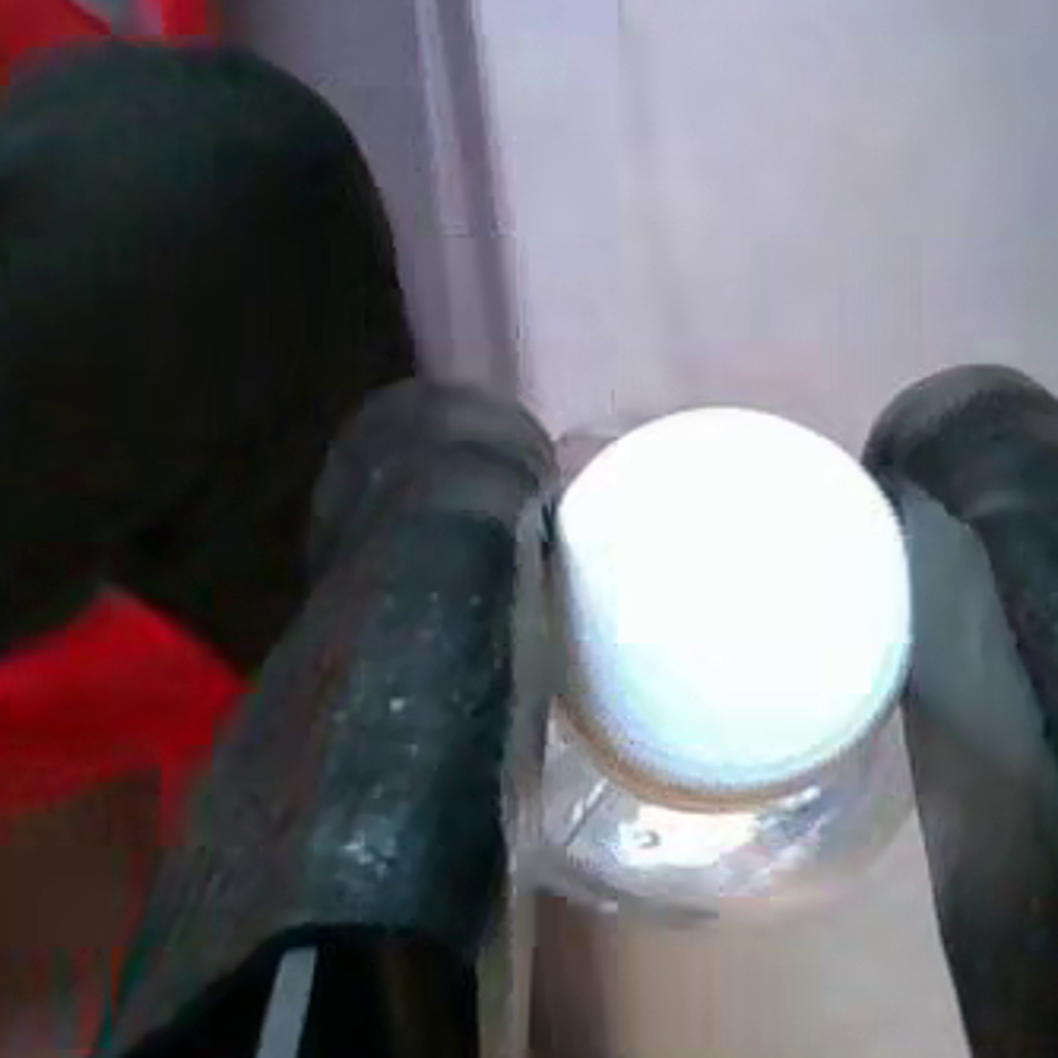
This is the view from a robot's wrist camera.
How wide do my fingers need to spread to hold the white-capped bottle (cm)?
2 cm
